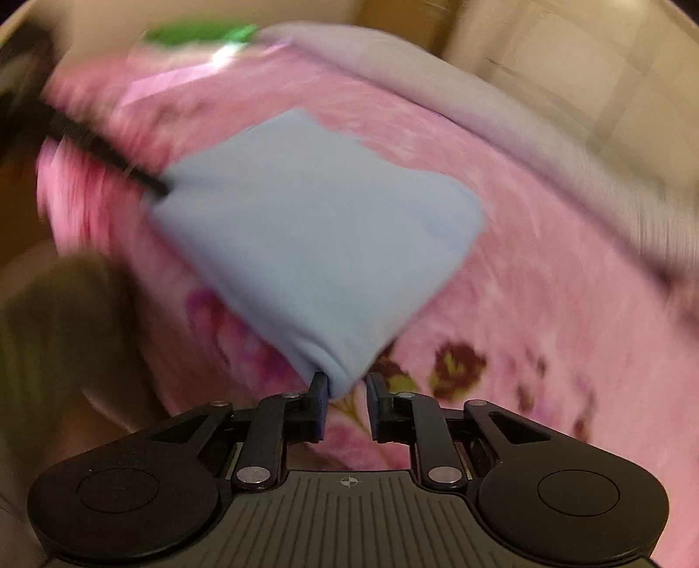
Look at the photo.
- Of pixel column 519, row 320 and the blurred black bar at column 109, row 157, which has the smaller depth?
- The blurred black bar at column 109, row 157 is nearer.
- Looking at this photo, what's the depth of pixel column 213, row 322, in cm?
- Somewhere near 20.2 cm.
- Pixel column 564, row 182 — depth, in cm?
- 62.9 cm from the camera.
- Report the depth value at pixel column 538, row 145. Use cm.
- Depth: 64.0 cm.
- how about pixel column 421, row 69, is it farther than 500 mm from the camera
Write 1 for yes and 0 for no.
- 1
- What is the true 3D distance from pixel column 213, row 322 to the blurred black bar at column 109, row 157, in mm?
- Just about 165 mm.
